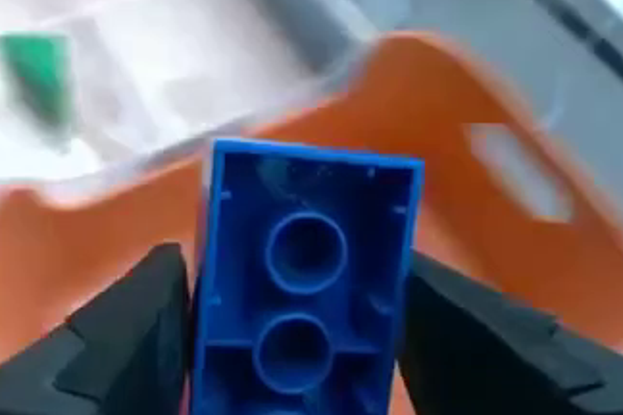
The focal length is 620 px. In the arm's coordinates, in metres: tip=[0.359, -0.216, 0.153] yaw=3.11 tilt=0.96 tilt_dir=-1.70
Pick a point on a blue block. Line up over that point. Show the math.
Blue block: at (312, 208)
Going straight down, the gripper lands at: (292, 270)
Error right in the image: about -0.001 m
Error up in the image: about 0.002 m
Image right, in the arm's axes = (cos(yaw), sin(yaw)) = (cos(3.11), sin(3.11)) = (-1.000, 0.032)
Image up, in the arm's axes = (-sin(yaw), cos(yaw)) = (-0.032, -1.000)
Move = error right * image right + error up * image up = -0.001 * (-1.000, 0.032) + 0.002 * (-0.032, -1.000) = (0.001, -0.002) m
New position = tip + move = (0.359, -0.216) + (0.001, -0.002) = (0.360, -0.218) m
Length of the move = sqrt(0.001^2 + (-0.002)^2) = 0.002 m
Already lined up (within 0.02 m)? 0.002 < 0.02, so yes
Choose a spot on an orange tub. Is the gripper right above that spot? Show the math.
Orange tub: at (52, 250)
Going straight down, the gripper lands at: (292, 270)
Error right in the image: about -0.061 m
Error up in the image: about 0.055 m
Image right, in the arm's axes = (cos(yaw), sin(yaw)) = (cos(3.11), sin(3.11)) = (-1.000, 0.032)
Image up, in the arm's axes = (-sin(yaw), cos(yaw)) = (-0.032, -1.000)
Move = error right * image right + error up * image up = -0.061 * (-1.000, 0.032) + 0.055 * (-0.032, -1.000) = (0.059, -0.057) m
New position = tip + move = (0.359, -0.216) + (0.059, -0.057) = (0.418, -0.273) m
Length of the move = sqrt(0.059^2 + (-0.057)^2) = 0.082 m
Lined up (within 0.02 m)? 0.082 >= 0.02, so no
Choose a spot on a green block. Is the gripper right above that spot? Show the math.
Green block: at (29, 52)
Going straight down, the gripper lands at: (292, 270)
Error right in the image: about -0.087 m
Error up in the image: about 0.150 m
Image right, in the arm's axes = (cos(yaw), sin(yaw)) = (cos(3.11), sin(3.11)) = (-1.000, 0.032)
Image up, in the arm's axes = (-sin(yaw), cos(yaw)) = (-0.032, -1.000)
Move = error right * image right + error up * image up = -0.087 * (-1.000, 0.032) + 0.150 * (-0.032, -1.000) = (0.082, -0.153) m
New position = tip + move = (0.359, -0.216) + (0.082, -0.153) = (0.441, -0.369) m
Length of the move = sqrt(0.082^2 + (-0.153)^2) = 0.174 m
Lined up (within 0.02 m)? 0.174 >= 0.02, so no
